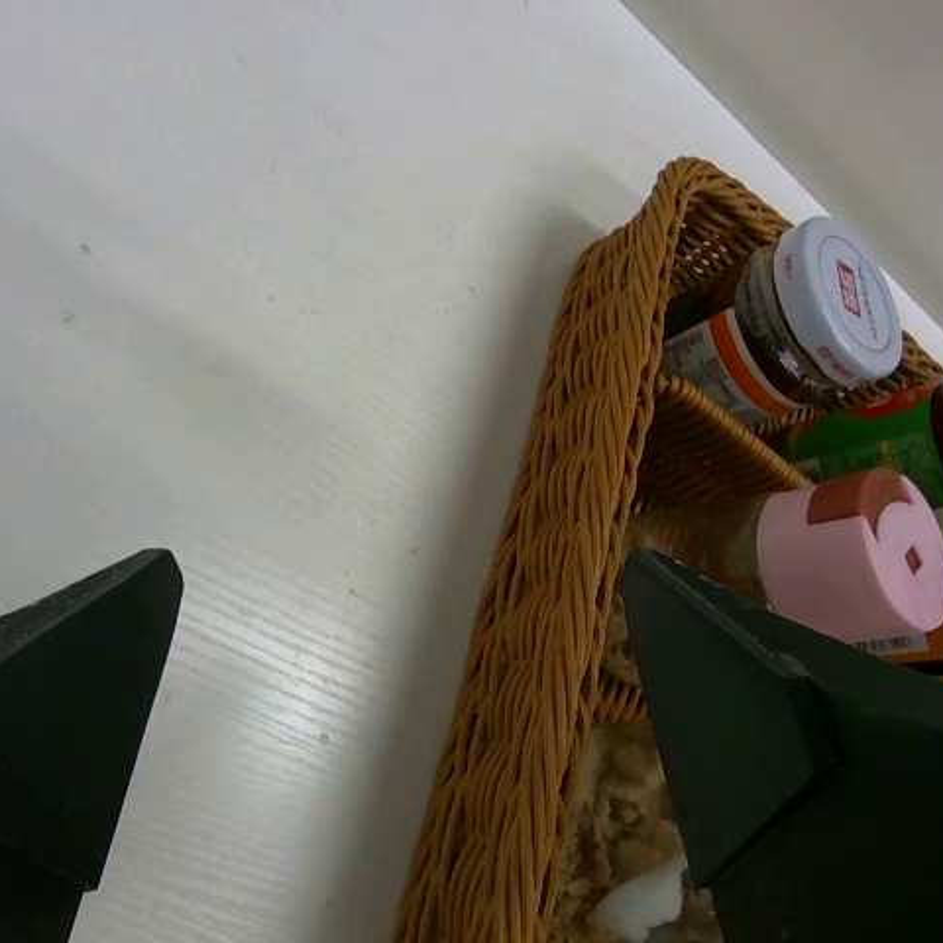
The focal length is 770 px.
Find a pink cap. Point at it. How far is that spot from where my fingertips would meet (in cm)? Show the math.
Where the fingertips would meet: pixel (397, 567), depth: about 14.9 cm
Pink cap: pixel (853, 549), depth: about 20.1 cm
Forward = object depth - fingertip depth = 20.1 - 14.9 = 5.2 cm
Right of the fingertips: about 11.9 cm
Down from the fingertips: about 0.1 cm
Total distance = sqrt(forward^2 + right^2 + down^2) = sqrt(5.2^2 + 11.9^2 + 0.1^2) = 13.0 cm
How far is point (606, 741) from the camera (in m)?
0.239
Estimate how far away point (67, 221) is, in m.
0.230
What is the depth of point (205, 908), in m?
0.198
